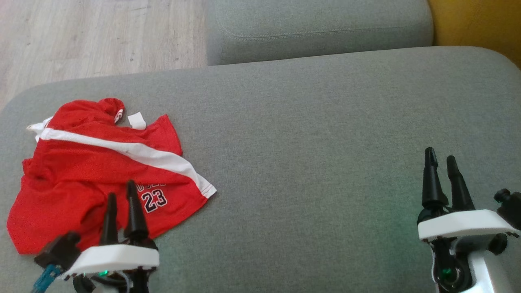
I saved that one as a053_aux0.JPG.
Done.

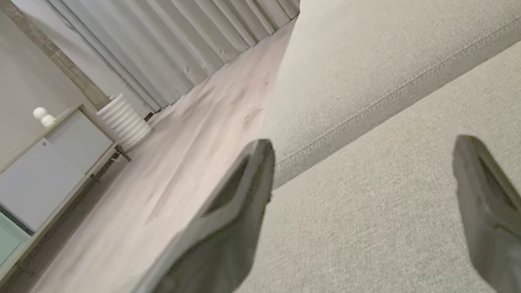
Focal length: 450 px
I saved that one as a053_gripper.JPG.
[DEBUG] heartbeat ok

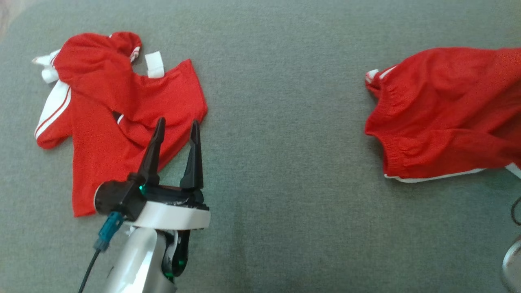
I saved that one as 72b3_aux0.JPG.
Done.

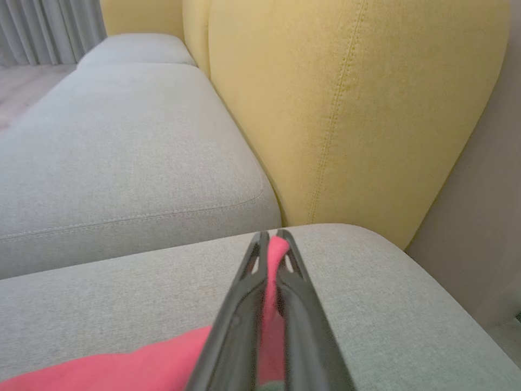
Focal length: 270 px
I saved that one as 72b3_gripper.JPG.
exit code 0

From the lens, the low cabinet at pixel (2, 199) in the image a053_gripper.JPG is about 2.42 metres away.
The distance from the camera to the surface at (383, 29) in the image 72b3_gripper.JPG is 0.32 metres.
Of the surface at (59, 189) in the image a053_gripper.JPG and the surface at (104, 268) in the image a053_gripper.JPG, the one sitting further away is the surface at (59, 189) in the image a053_gripper.JPG.
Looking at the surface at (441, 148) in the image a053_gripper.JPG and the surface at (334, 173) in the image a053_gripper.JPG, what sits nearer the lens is the surface at (441, 148) in the image a053_gripper.JPG.
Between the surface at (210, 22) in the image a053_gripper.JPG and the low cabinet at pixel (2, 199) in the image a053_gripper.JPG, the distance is 2.03 metres.
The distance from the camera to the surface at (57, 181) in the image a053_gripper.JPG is 2.70 metres.
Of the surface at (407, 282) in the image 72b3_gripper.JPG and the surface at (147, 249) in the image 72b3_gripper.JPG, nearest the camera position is the surface at (407, 282) in the image 72b3_gripper.JPG.
